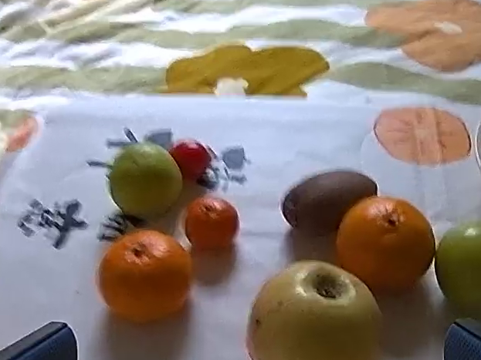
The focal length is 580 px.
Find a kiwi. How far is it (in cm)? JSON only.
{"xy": [328, 199], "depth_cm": 37.1}
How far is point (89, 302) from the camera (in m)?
0.360
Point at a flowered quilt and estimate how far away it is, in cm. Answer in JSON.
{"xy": [270, 23], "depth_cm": 98.8}
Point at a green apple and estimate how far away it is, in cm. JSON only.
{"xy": [477, 264], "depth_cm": 31.9}
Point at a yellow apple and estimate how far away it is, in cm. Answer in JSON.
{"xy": [313, 328], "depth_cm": 28.0}
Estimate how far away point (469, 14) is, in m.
1.000
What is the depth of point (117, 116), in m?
0.507
